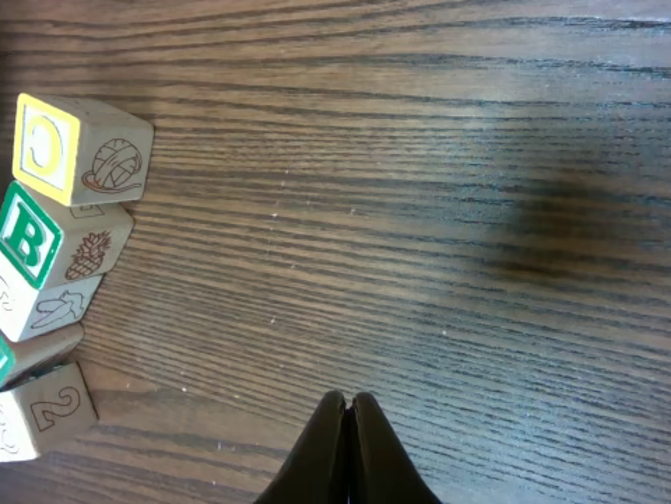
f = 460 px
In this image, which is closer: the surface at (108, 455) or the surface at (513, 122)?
the surface at (513, 122)
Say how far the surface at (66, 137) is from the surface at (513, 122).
13.4 cm
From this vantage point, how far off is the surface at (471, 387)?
13.4 cm
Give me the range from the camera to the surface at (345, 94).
13.4 cm
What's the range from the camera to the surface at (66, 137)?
14.4 cm
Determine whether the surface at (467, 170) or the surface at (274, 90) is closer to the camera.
the surface at (467, 170)
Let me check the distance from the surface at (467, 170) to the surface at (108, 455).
20.8 cm
